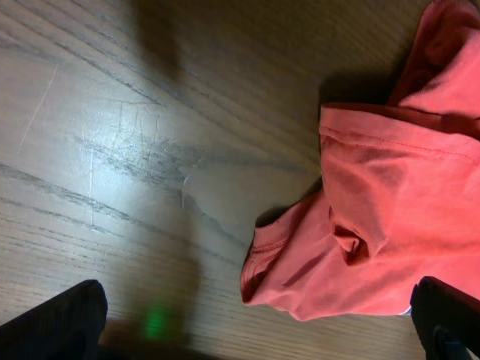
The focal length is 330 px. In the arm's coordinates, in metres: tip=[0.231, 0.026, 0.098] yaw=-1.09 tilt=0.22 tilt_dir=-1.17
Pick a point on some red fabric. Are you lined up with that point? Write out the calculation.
Red fabric: pixel (444, 204)
Where the gripper would land: (216, 153)
Offset right in the picture ~ 0.158 m
Offset up in the picture ~ -0.044 m
Picture right, in the arm's axes = (cos(yaw), sin(yaw)) = (cos(-1.09), sin(-1.09)) = (0.462, -0.887)
Picture up, in the arm's axes = (-sin(yaw), cos(yaw)) = (0.887, 0.462)
Move = offset right * picture right + offset up * picture up = 0.158 * (0.462, -0.887) + (-0.044) * (0.887, 0.462) = (0.034, -0.160) m
New position = tip + move = (0.231, 0.026) + (0.034, -0.160) = (0.265, -0.134) m
Distance to move = sqrt(0.034**2 + (-0.160)**2) = 0.164 m
Lined up (within 0.02 m)? 0.164 >= 0.02, so no
